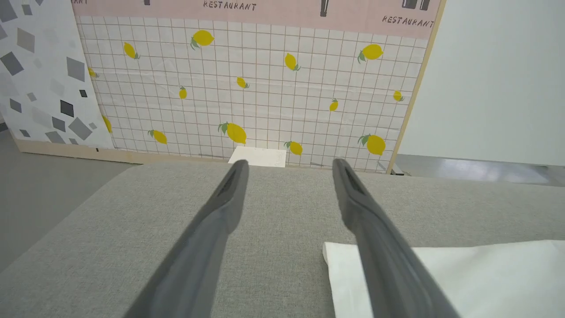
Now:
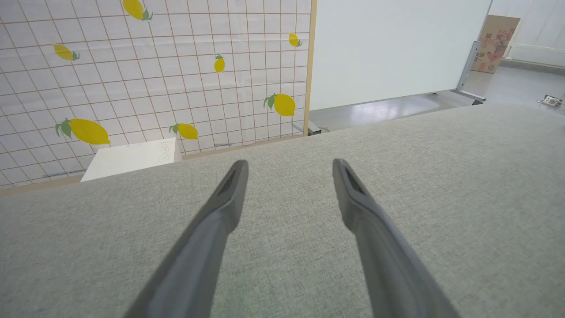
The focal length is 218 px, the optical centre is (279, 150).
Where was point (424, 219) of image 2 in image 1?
[457, 230]
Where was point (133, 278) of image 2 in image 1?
[313, 207]
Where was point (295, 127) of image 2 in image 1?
[379, 165]
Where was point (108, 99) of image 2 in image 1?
[255, 115]
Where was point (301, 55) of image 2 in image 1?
[400, 108]
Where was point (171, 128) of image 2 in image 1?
[286, 143]
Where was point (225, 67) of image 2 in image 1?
[337, 108]
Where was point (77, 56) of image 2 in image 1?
[247, 86]
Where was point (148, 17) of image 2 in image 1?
[297, 68]
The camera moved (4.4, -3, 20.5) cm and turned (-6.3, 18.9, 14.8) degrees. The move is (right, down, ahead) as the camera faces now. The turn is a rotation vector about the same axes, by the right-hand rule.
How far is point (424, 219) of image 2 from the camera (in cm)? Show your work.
Same point in image 1: (457, 230)
Lens distortion: too large to triangulate
Depth ≈ 16.0 cm
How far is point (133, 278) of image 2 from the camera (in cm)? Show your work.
Same point in image 1: (313, 207)
Lens distortion: small
Corrected for the turn = (313, 207) rotated by (6.3, -18.9, -14.8) degrees = (251, 181)
Parallax in x = 251 − 133 = 118 px
Pixels from centre = 251 − 279 = -28 px
Depth = (focal length × move right − pixels from centre × move ahead) ÷ parallax = (218 × 4.4 − (-28) × 20.5) ÷ 118 = (959.2 − (-574)) ÷ 118 = 1533.2 ÷ 118 = 13.0 cm
